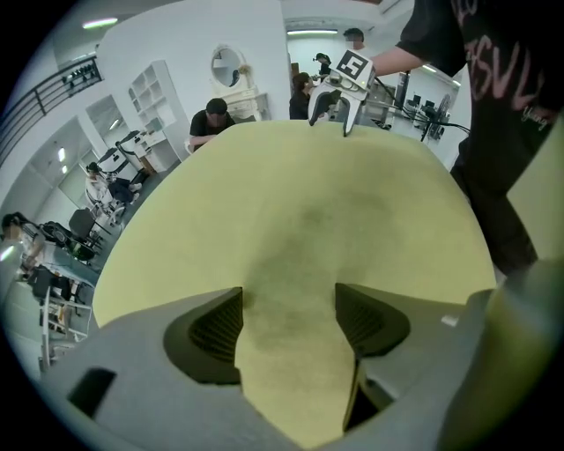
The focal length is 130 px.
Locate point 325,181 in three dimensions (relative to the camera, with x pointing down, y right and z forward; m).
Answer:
(-0.063, 0.057, 0.191)

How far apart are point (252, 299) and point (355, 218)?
0.501 ft

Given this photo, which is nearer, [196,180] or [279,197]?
[279,197]

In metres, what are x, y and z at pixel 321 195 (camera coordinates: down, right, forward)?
(-0.038, 0.046, 0.178)

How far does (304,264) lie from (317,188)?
108 mm

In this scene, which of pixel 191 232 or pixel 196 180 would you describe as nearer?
pixel 191 232

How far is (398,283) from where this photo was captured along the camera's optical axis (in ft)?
0.381

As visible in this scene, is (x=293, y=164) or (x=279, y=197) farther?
(x=293, y=164)

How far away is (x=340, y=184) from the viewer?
0.178 metres

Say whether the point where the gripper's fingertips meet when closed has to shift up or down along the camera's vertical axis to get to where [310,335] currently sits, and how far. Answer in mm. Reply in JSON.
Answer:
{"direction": "down", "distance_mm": 54}

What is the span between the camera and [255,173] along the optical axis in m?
0.205

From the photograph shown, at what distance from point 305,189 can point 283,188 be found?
32 mm

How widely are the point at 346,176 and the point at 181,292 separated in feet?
0.928

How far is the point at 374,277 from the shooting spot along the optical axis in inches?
4.94

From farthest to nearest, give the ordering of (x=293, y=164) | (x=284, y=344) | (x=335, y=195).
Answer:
(x=293, y=164), (x=335, y=195), (x=284, y=344)

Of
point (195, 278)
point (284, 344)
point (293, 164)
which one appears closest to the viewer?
point (284, 344)

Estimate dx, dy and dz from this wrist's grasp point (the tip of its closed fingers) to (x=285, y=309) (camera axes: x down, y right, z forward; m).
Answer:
(0.032, -0.011, 0.009)

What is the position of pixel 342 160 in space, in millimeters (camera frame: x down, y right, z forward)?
(-113, 98, 216)

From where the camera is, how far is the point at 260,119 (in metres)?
1.536

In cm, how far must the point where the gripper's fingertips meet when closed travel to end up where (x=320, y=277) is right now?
3.4

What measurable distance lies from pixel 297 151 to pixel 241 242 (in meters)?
0.203

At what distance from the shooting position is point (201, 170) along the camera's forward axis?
240 millimetres

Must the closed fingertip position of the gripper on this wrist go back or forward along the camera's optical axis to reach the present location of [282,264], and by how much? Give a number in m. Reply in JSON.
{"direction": "forward", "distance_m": 0.032}

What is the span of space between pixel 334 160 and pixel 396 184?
4.42 inches

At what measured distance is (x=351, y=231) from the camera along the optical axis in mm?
146

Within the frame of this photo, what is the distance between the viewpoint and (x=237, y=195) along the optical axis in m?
0.180

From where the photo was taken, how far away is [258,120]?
1.538 meters
